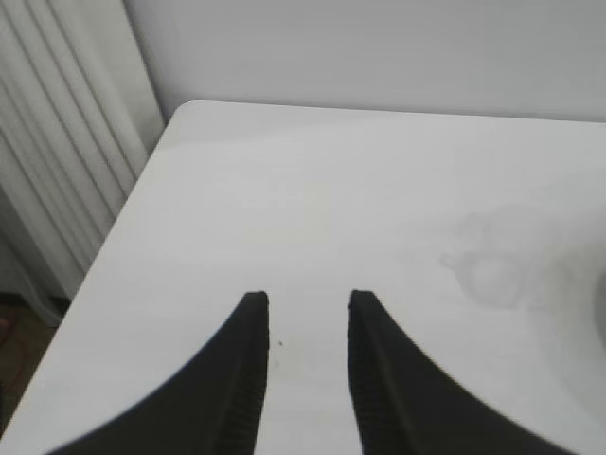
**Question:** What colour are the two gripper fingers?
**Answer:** Black

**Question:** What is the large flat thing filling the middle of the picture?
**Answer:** It is a plain white surface, like a tabletop.

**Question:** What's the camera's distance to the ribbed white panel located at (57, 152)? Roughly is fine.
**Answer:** Around 58 centimeters.

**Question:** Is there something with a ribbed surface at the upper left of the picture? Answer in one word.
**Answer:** Yes

